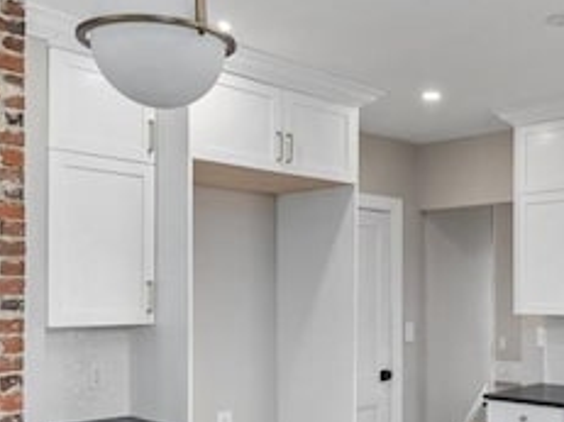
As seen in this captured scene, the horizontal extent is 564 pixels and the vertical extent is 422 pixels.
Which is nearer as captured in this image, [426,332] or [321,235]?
[321,235]

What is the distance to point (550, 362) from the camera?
168 inches

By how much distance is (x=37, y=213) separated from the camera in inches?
123

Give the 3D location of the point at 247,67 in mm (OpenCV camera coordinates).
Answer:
(-123, -630, 3537)

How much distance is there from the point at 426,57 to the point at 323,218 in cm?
103

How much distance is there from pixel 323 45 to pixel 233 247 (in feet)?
4.19

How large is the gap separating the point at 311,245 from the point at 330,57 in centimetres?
104

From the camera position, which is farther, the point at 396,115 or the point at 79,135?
the point at 396,115

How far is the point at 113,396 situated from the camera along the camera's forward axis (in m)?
3.47

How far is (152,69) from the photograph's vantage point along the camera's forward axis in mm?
1394

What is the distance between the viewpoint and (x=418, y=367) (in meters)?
5.23

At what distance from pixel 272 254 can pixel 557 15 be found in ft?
6.82

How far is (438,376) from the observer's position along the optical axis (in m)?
5.30

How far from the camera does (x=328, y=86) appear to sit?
150 inches

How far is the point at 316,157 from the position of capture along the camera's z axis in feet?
12.4

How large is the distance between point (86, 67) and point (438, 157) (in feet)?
9.05

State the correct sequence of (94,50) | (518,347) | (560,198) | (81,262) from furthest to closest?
(518,347) > (560,198) > (81,262) > (94,50)

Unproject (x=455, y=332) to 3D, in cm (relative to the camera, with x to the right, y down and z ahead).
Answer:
(129, 91, 538)

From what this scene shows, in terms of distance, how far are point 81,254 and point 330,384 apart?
1.44 meters

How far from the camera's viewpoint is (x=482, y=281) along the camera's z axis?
5438 mm

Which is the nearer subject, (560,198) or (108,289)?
(108,289)

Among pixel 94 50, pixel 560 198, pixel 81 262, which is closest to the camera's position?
pixel 94 50

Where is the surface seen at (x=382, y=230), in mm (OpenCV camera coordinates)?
(707, 139, 5160)
